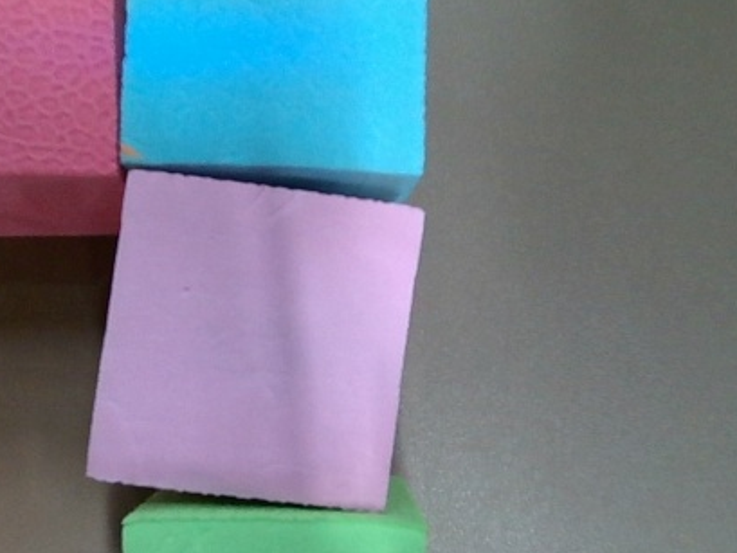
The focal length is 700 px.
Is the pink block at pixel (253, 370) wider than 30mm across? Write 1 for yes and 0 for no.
1
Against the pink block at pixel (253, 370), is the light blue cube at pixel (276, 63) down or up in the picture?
up
